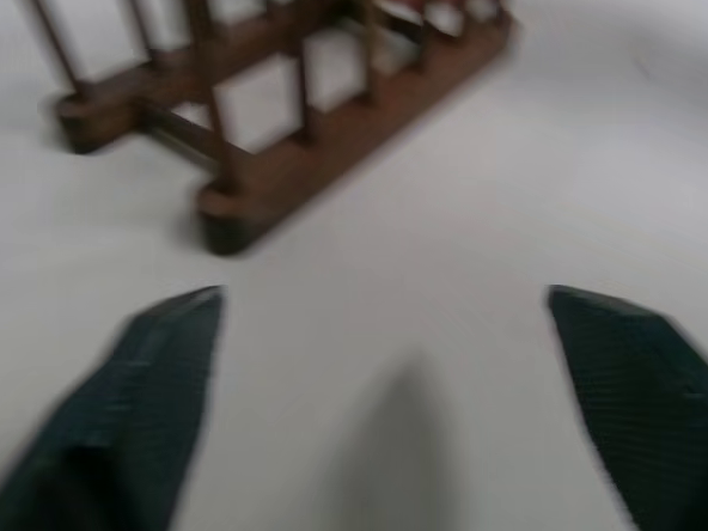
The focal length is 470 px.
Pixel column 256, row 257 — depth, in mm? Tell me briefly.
In camera coordinates, pixel column 256, row 257 has a depth of 166 mm.

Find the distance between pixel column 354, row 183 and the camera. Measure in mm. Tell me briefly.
Pixel column 354, row 183 has a depth from the camera of 195 mm.

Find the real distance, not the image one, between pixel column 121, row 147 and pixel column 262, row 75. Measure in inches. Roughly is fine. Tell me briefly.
The Euclidean distance from pixel column 121, row 147 to pixel column 262, row 75 measures 3 in.

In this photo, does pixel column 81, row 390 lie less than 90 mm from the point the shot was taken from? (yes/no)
Yes.

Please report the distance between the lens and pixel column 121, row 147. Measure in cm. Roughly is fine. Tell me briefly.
The depth of pixel column 121, row 147 is 21 cm.

